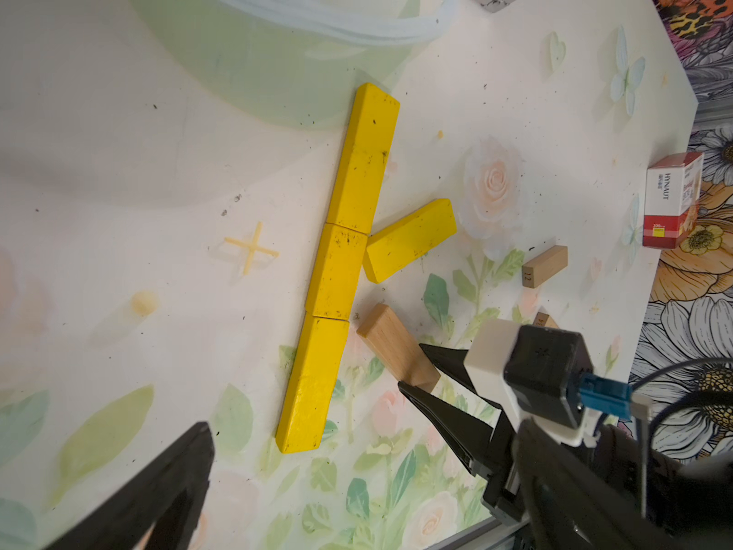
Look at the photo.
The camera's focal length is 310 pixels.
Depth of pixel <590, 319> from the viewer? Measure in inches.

19.1 in

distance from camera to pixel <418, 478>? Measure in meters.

0.319 m

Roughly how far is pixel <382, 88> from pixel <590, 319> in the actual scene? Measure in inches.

18.5 in

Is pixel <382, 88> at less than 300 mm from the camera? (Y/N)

Y

